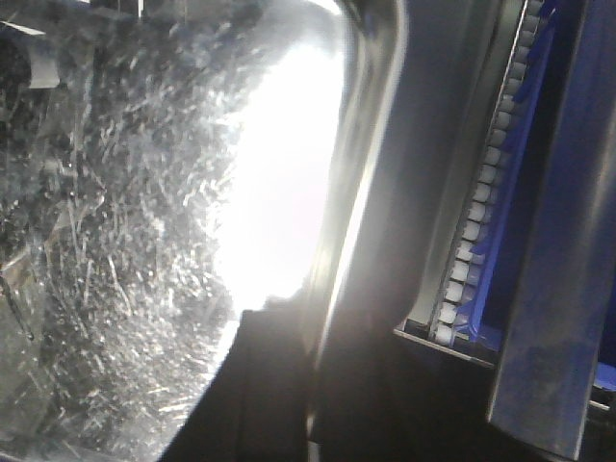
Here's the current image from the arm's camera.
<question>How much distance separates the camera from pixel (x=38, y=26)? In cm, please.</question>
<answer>About 15.4 cm.</answer>
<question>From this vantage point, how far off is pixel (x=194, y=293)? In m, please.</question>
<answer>Approximately 0.153 m.</answer>
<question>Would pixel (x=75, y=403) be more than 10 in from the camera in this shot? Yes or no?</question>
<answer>no</answer>
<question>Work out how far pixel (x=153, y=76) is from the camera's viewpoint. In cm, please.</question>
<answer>Its depth is about 14.8 cm.</answer>
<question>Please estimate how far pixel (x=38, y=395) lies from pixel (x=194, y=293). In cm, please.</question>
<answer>Looks like 7.2 cm.</answer>
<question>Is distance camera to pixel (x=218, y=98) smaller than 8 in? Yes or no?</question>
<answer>yes</answer>
